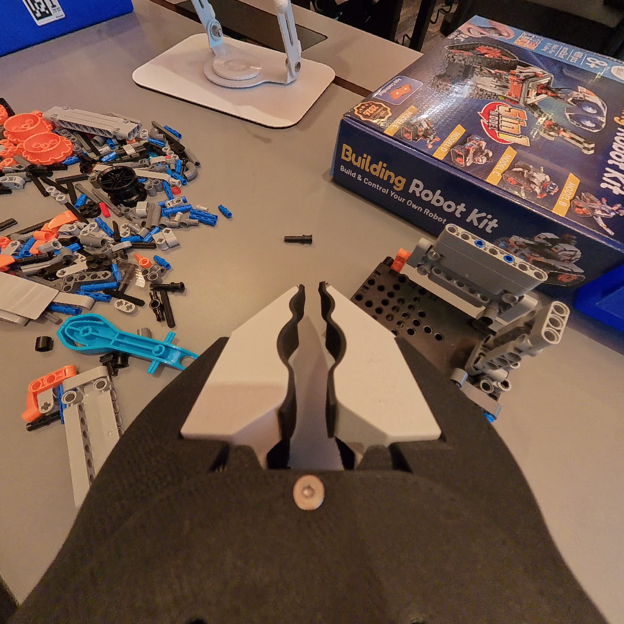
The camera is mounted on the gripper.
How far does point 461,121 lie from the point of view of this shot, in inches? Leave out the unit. 8.6
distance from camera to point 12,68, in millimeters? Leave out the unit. 323
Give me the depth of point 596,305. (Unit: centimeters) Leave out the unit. 18.3
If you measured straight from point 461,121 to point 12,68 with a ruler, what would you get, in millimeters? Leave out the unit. 525
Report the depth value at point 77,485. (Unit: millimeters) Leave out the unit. 136
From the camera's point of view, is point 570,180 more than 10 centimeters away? yes
